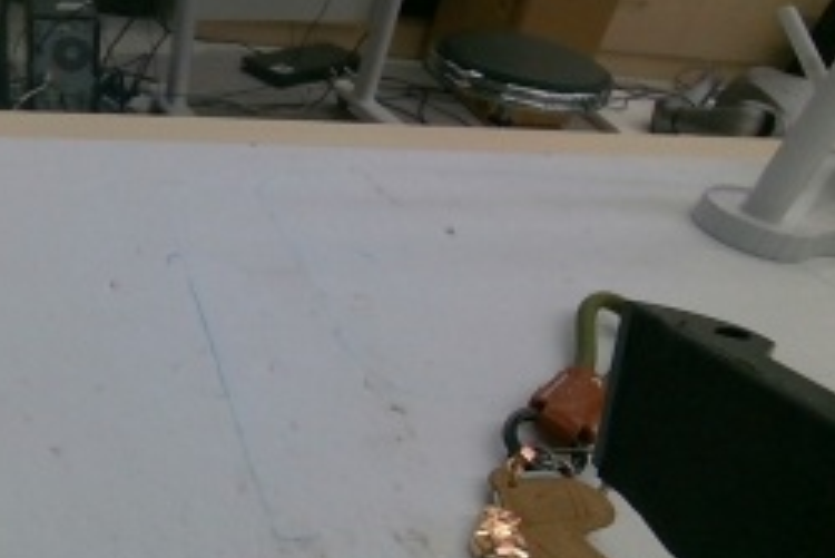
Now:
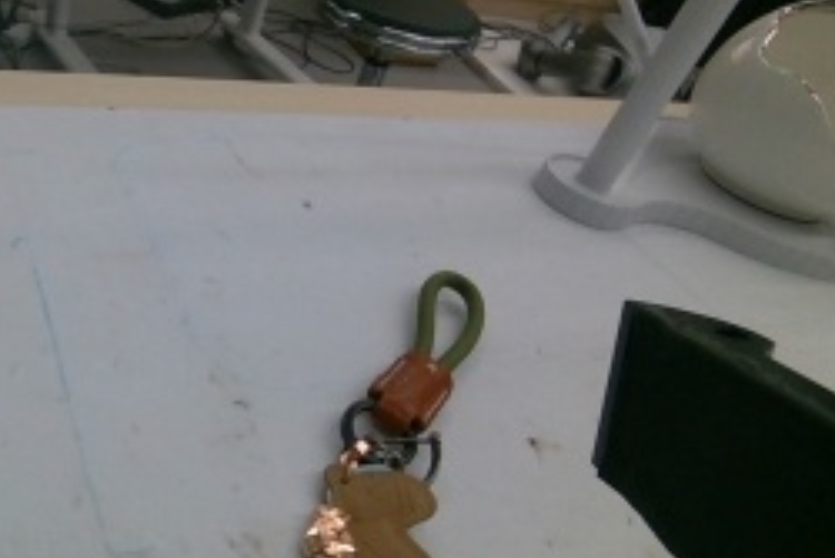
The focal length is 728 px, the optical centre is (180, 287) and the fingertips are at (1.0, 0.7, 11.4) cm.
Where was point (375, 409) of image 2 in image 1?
[539, 419]
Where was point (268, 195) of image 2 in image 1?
[412, 222]
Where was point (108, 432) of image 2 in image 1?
[268, 428]
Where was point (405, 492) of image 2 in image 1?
[579, 499]
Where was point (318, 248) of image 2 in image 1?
[466, 271]
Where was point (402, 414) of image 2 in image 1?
[569, 425]
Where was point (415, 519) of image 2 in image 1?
[592, 526]
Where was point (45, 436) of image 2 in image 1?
[207, 427]
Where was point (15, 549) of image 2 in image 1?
[185, 526]
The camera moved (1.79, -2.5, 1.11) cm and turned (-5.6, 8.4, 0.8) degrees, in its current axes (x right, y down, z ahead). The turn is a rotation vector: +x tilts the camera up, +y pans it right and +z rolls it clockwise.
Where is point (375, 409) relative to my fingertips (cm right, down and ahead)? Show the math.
Same point in image 1: (539, 419)
Lens distortion: small
Corrected for the turn = (539, 419) rotated by (5.6, -8.4, -0.8) degrees = (412, 337)
Parallax in y = 337 - 409 = -72 px
Pixels from centre = 337 - 287 = 50 px
Depth = (focal length * move down - pixels from centre * move ahead) / parallax = (728 * (-2.5) - 50 * 1.11) / (-72) = (-1820 - 55.5) / (-72) = -1875.5 / (-72) = 26.0 cm
Right of the camera = (x - centre x) * depth / focal length = (375 - 180) * 26.0 / 728 = 7.0 cm
Down from the camera = (y - centre y) * depth / focal length = (409 - 287) * 26.0 / 728 = 4.4 cm
Offset = (right, down, depth) - fingertips = (7.0, 4.4, 26.0) - (1.0, 0.7, 11.4) = (6.0, 3.7, 14.6) cm
If I closed now, would that point be between the fingertips? no
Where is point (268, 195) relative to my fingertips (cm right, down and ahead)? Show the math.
Same point in image 1: (412, 222)
Lens distortion: small
Corrected for the turn = (412, 222) rotated by (5.6, -8.4, -0.8) degrees = (300, 150)
Parallax in y = 150 - 195 = -45 px
Pixels from centre = 150 - 287 = -137 px
Depth = (focal length * move down - pixels from centre * move ahead) / parallax = (728 * (-2.5) - (-137) * 1.11) / (-45) = (-1820 - (-152.07)) / (-45) = -1667.93 / (-45) = 37.1 cm
Right of the camera = (x - centre x) * depth / focal length = (268 - 180) * 37.1 / 728 = 4.5 cm
Down from the camera = (y - centre y) * depth / focal length = (195 - 287) * 37.1 / 728 = -4.7 cm
Offset = (right, down, depth) - fingertips = (4.5, -4.7, 37.1) - (1.0, 0.7, 11.4) = (3.5, -5.4, 25.7) cm
If I closed now, would that point be between the fingertips? no
